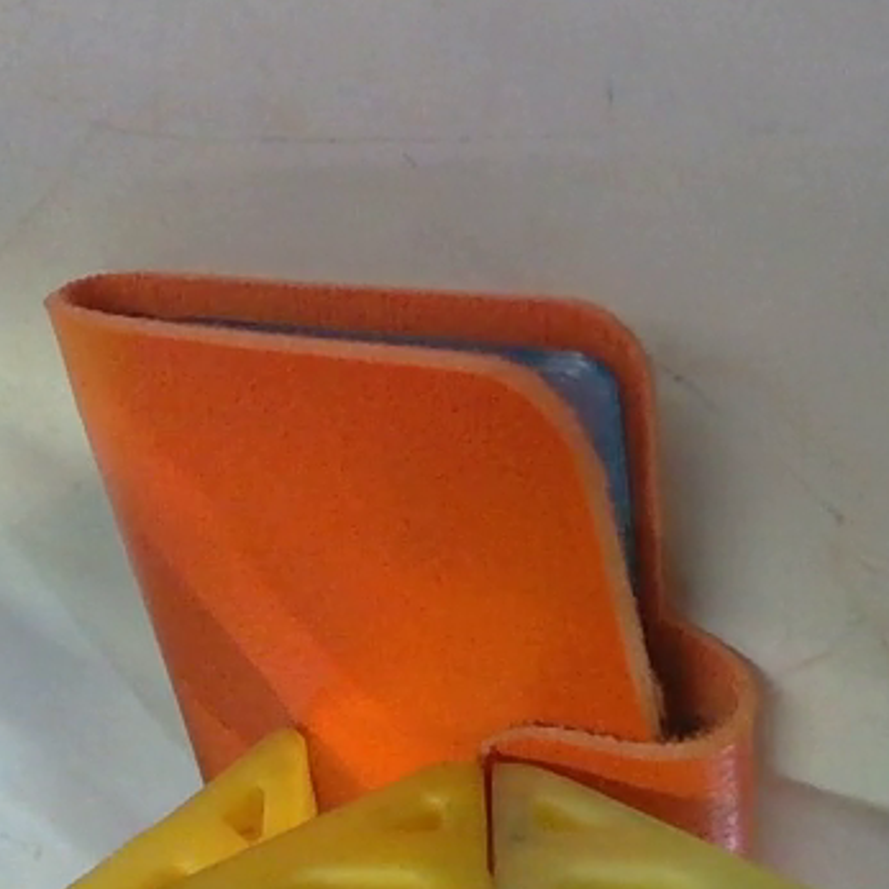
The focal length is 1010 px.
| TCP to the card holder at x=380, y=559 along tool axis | 0.01 m |
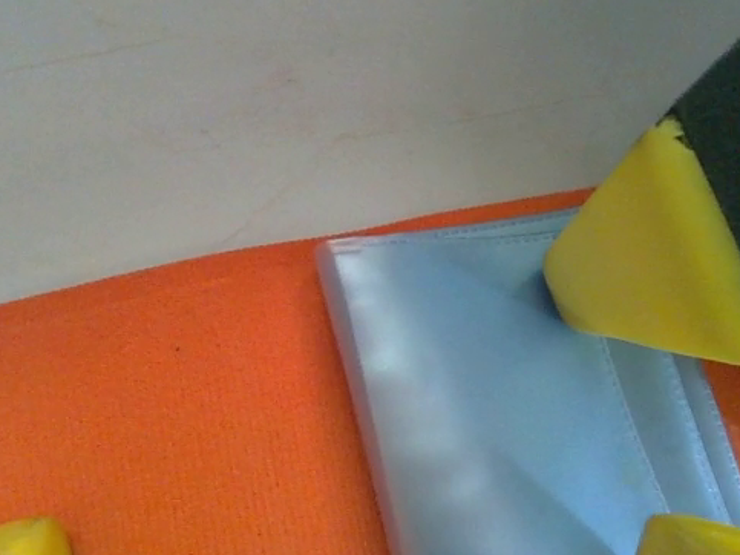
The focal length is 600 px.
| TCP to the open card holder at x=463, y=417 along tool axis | 0.02 m |
